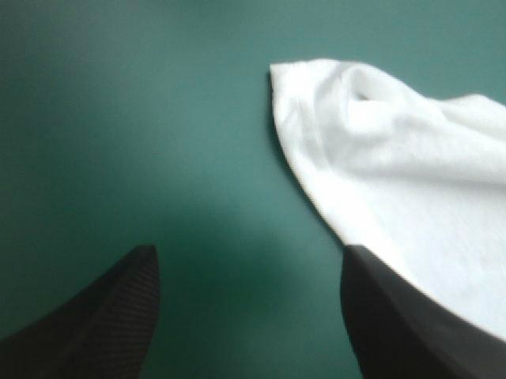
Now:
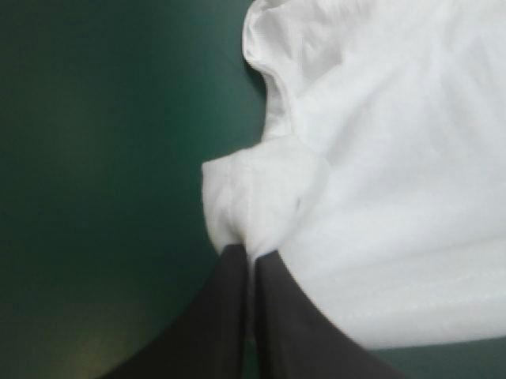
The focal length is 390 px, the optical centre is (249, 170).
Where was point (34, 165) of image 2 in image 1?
out of view
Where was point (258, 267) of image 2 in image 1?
on the gripper
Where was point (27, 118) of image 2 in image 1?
out of view
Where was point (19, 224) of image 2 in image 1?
out of view
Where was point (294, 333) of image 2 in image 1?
on the gripper
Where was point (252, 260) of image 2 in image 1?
on the gripper
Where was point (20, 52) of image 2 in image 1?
out of view
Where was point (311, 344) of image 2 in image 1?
on the gripper
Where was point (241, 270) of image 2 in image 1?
on the gripper
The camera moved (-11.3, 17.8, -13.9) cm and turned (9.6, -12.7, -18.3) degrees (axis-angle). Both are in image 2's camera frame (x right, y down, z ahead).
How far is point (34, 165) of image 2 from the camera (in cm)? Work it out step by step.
Match in image 1: out of view, so can't triangulate
Depth ≈ 31.6 cm
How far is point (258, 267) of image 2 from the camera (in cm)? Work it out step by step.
Match in image 1: it moves with the camera, so can't triangulate
Depth ≈ 10.2 cm
